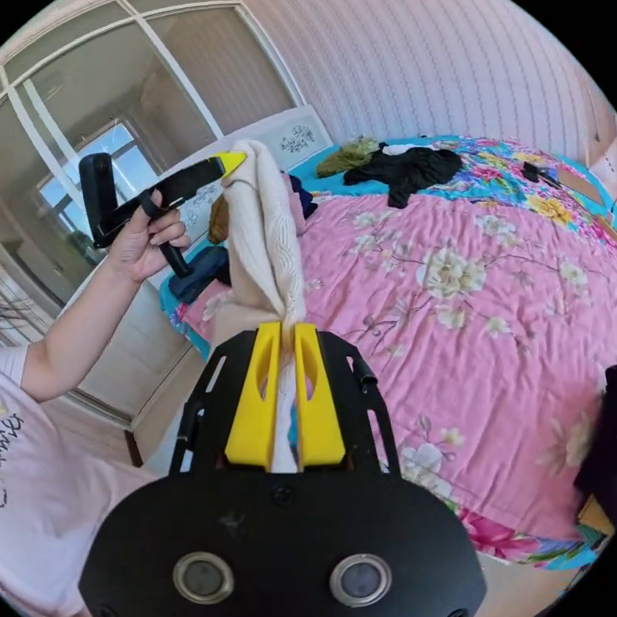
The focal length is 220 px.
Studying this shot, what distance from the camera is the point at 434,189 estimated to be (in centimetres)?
68.2

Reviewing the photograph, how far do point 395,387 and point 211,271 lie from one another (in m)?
0.776

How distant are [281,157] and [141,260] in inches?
59.91

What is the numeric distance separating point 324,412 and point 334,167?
1365 mm

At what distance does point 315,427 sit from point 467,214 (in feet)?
2.435

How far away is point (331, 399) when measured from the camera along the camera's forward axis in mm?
74

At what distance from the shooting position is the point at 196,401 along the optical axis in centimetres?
6.7

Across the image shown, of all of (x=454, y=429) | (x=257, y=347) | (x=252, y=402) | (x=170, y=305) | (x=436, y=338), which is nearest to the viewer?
(x=252, y=402)

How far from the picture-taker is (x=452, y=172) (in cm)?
72.1

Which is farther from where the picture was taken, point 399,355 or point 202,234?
point 202,234

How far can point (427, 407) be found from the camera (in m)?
0.300

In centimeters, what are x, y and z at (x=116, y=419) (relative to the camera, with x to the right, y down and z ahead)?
(-137.9, 78.9, 107.3)

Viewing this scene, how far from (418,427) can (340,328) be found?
24.4 cm

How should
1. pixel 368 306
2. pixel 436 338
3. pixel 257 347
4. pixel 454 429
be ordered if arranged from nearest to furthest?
1. pixel 257 347
2. pixel 454 429
3. pixel 436 338
4. pixel 368 306

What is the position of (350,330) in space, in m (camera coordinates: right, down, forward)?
(0.086, 0.043, 0.447)

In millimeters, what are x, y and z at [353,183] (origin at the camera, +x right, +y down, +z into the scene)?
(223, -593, 957)

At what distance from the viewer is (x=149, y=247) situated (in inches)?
8.97

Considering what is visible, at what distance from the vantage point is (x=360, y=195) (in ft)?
2.794

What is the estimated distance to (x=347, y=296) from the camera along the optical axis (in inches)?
20.42

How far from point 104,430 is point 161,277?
1139 millimetres

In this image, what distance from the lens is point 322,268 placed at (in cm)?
61.7

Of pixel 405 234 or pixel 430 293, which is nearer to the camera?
pixel 430 293

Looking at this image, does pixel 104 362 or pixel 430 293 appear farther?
pixel 104 362
